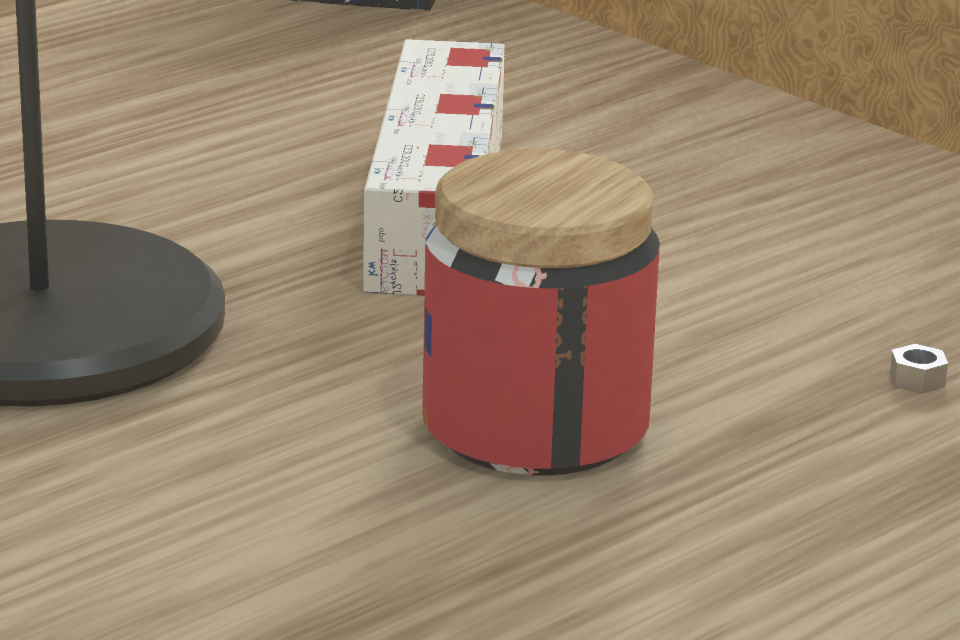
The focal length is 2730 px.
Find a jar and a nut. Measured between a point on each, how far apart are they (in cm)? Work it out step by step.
Jar: at (539, 311), depth ≈ 92.6 cm
Nut: at (918, 368), depth ≈ 102.3 cm
Offset across the image ≈ 14.6 cm
Depth offset = 102.3 - 92.6 = 9.7 cm
Straight-line distance = √(offset across the image² + depth offset²) = √(14.6² + 9.7²) = 17.5 cm
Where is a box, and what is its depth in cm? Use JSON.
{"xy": [421, 147], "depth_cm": 111.6}
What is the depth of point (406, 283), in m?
1.092
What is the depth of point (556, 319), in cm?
92.8
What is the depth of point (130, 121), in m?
1.260
